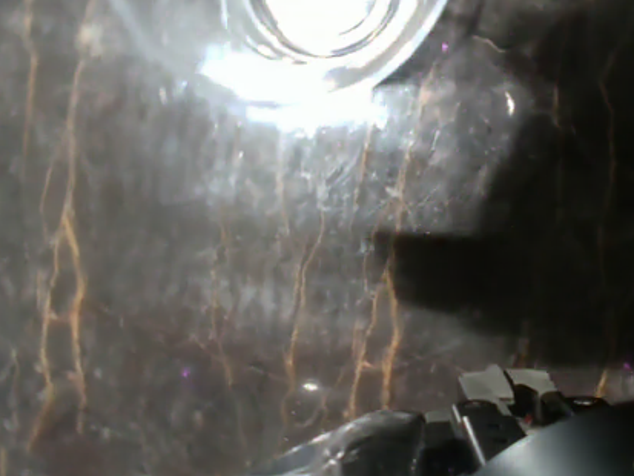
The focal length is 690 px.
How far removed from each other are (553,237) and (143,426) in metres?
0.215

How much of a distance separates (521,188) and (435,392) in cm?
10.6

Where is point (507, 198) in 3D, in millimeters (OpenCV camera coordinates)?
(85, -18, 305)

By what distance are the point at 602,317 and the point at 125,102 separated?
23.6cm

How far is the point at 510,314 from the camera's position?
317 mm

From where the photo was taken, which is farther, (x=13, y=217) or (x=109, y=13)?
(x=13, y=217)

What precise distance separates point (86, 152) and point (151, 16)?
0.218 ft

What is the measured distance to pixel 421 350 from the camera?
326mm

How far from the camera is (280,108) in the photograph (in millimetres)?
307

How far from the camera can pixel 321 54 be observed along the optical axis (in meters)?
0.298

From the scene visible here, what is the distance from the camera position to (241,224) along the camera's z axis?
32.0cm

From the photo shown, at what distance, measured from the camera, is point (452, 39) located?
292mm

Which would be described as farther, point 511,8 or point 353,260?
point 353,260

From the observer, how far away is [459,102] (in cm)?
29.8

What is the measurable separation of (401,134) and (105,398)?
0.189 metres

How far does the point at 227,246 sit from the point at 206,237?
0.034ft

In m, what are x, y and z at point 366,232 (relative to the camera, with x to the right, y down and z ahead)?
(0.022, -0.002, 0.315)

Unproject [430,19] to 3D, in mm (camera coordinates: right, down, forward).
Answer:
(48, -93, 291)

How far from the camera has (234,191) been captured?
317 mm

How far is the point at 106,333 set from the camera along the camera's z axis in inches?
13.33
